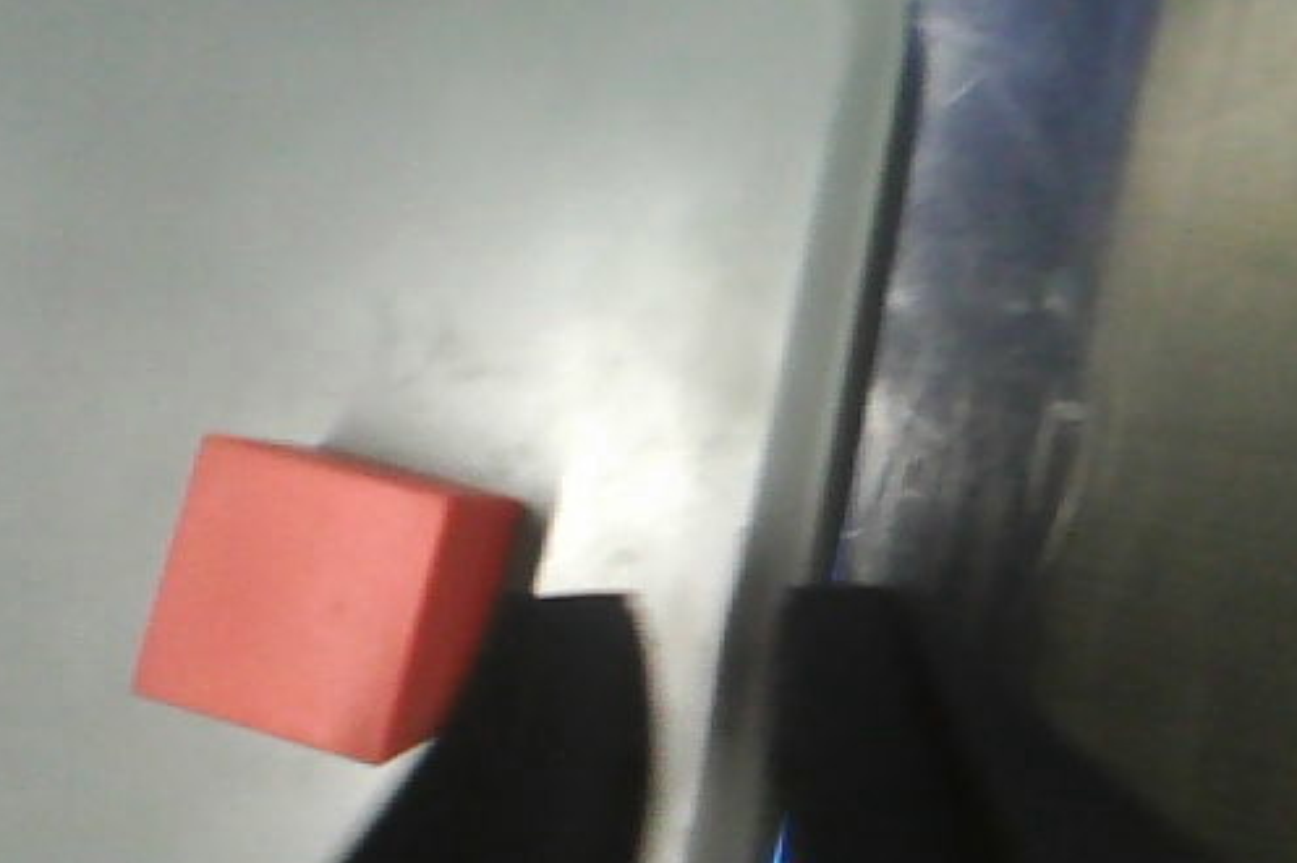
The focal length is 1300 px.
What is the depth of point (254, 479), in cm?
17.5
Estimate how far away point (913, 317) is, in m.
0.207
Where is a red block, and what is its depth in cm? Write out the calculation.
Location: (333, 581)
Edge pixels: (287, 735), (366, 461)
Apparent size = √((366 - 287)² + (735 - 461)²) = 285 px
Physical size ≈ 3.6 cm
Depth = focal length × physical size / apparent size = 1300 × 3.6 / 285 = 16.4 cm
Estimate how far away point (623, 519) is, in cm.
20.4
